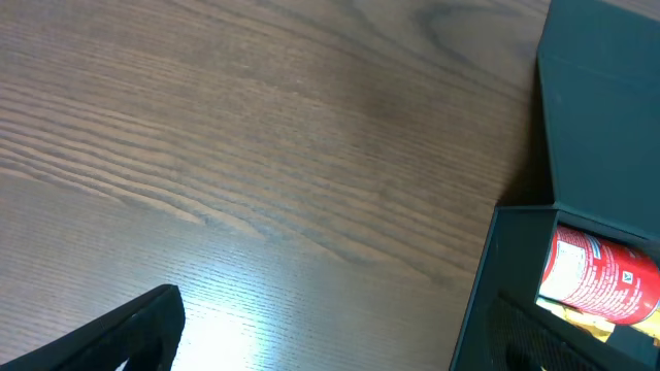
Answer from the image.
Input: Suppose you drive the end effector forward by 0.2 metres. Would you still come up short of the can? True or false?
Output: false
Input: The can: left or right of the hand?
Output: Looks like right.
